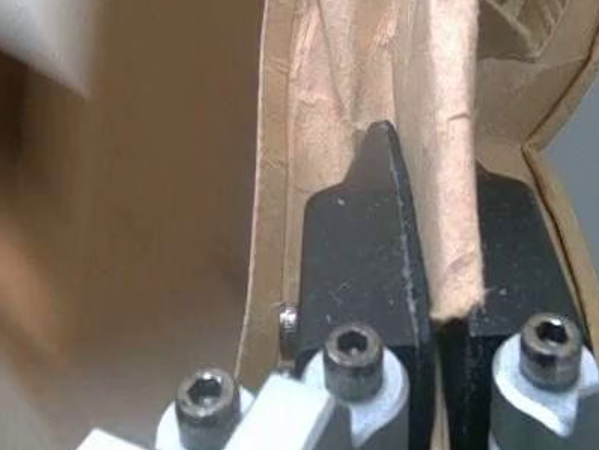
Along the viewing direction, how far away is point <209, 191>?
Maybe 0.880 meters.
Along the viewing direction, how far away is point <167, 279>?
Maybe 0.859 meters.
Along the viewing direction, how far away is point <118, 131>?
Maybe 0.727 meters.
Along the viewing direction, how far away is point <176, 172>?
Maybe 0.822 meters.
